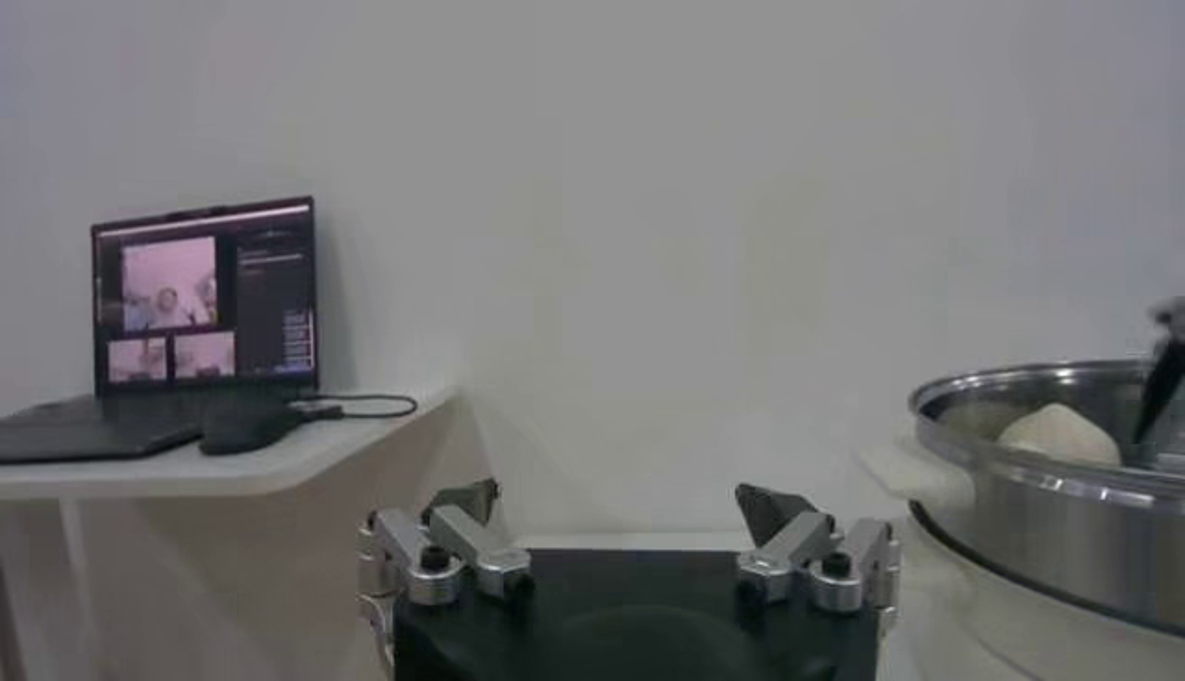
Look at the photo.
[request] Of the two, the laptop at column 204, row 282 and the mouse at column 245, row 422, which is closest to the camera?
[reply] The mouse.
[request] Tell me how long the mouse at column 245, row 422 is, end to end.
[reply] 9.2 cm.
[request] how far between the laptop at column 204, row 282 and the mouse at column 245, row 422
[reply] 37.9 cm.
